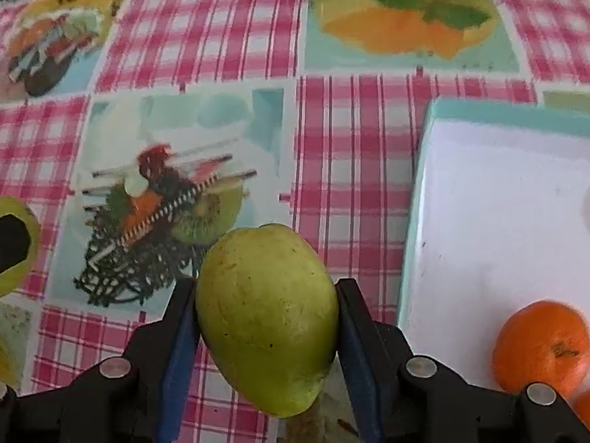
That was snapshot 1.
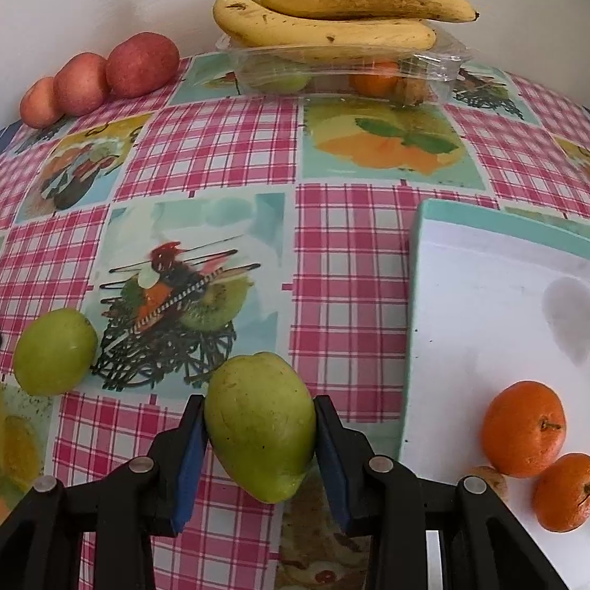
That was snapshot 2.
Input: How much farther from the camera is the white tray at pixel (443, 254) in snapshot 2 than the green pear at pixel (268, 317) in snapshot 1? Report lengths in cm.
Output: 4.7 centimetres
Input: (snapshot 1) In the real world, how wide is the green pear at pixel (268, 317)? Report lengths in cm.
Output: 3.5 centimetres
